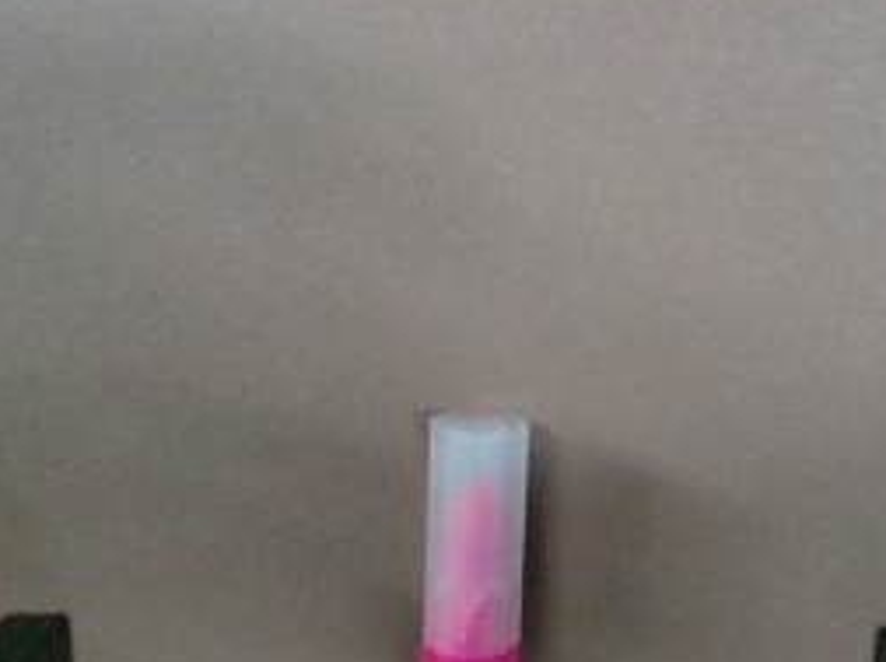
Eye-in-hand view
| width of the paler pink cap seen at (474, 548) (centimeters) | 1.4 |
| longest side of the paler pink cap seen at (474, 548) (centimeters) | 3.7 |
